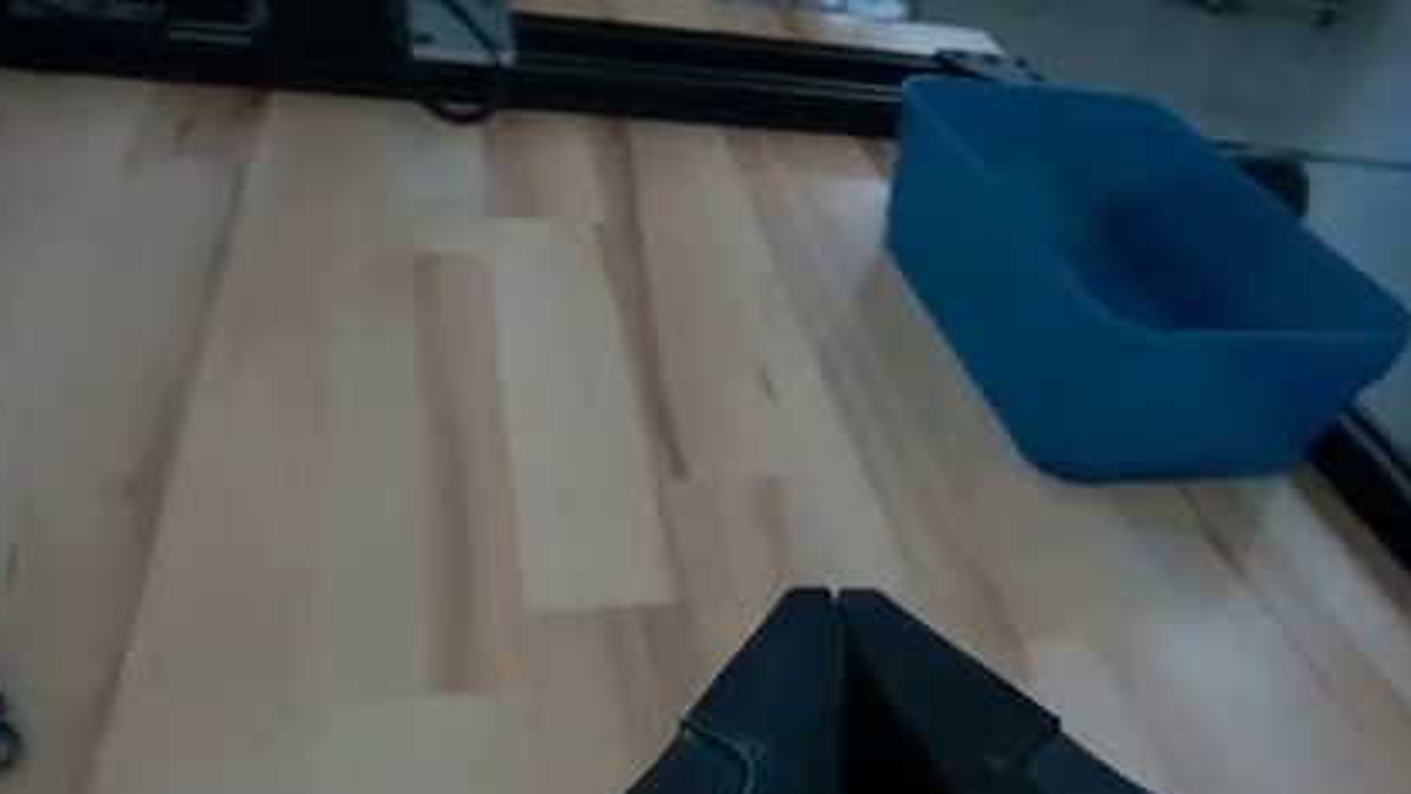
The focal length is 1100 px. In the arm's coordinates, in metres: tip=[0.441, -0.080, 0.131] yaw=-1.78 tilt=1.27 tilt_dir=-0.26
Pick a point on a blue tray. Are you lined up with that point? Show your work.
Blue tray: pixel (1137, 266)
Spot straight below the gripper: below the picture
Error right in the picture ≈ 0.194 m
Error up in the picture ≈ 0.359 m
Picture right, in the arm's axes = (cos(yaw), sin(yaw)) = (cos(-1.78), sin(-1.78)) = (-0.208, -0.978)
Picture up, in the arm's axes = (-sin(yaw), cos(yaw)) = (0.978, -0.208)
Move = error right × picture right + error up × picture up = 0.194 × (-0.208, -0.978) + 0.359 × (0.978, -0.208) = (0.311, -0.264) m
New position = tip + move = (0.441, -0.080) + (0.311, -0.264) = (0.752, -0.344) m
Length of the move = √(0.311² + (-0.264)²) = 0.408 m
Lined up (within 0.02 m)? 0.408 ≥ 0.02, so no
